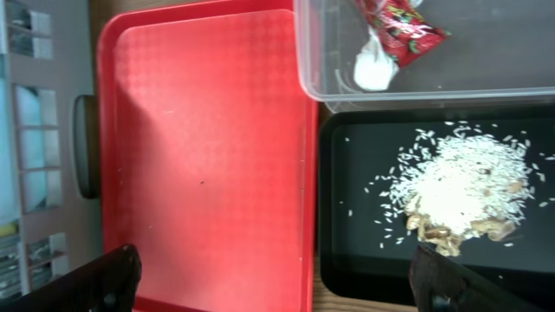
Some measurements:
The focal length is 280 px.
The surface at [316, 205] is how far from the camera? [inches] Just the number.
12.3

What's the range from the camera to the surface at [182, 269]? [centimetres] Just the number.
38.0

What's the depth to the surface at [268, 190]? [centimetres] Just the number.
33.8

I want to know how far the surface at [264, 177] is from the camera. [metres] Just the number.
0.338

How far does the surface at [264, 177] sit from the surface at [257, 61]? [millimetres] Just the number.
137

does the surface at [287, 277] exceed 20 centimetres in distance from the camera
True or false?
True

